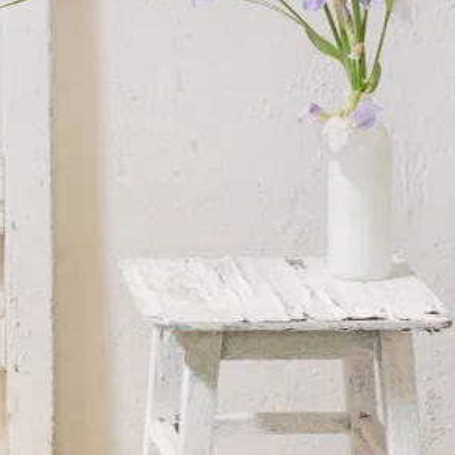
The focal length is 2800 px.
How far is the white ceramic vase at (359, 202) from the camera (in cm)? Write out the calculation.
Edges: (359, 129), (359, 280)
Actual span ≈ 17.6 cm
Span in pixels = 280 − 129 = 151 px
Depth = focal length × actual span ÷ span in pixels = 2800 × 17.6 ÷ 151 = 326.4 cm
